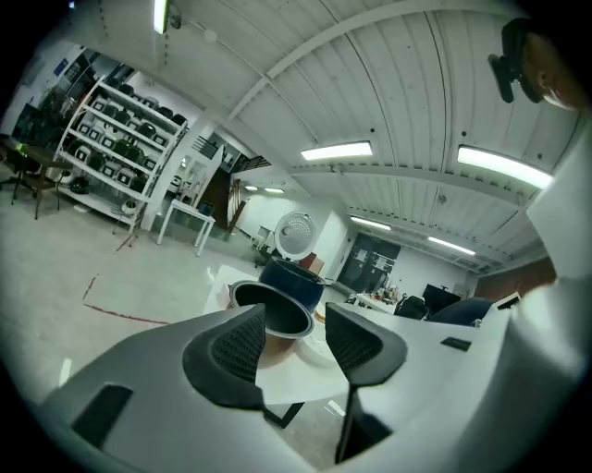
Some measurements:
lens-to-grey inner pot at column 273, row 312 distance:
0.41 meters
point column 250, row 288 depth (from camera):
0.39 meters
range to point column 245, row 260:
3.42 meters
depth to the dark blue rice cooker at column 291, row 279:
0.49 meters
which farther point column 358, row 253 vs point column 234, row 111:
point column 358, row 253
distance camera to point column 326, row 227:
3.97 meters
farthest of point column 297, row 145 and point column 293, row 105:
point column 297, row 145
